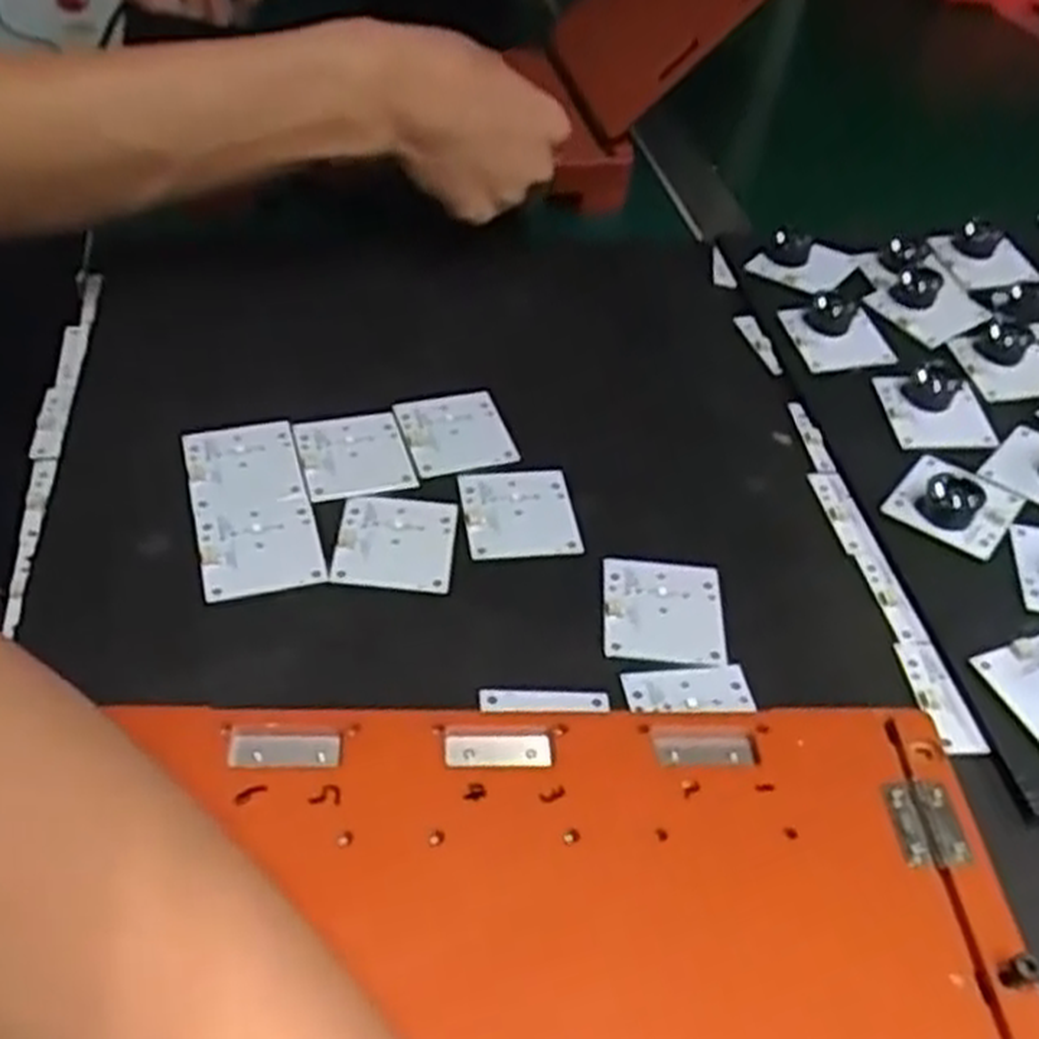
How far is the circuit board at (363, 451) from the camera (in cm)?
43.7
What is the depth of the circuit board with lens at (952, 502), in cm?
42.7
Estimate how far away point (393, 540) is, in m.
0.402
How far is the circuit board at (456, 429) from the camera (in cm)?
45.3
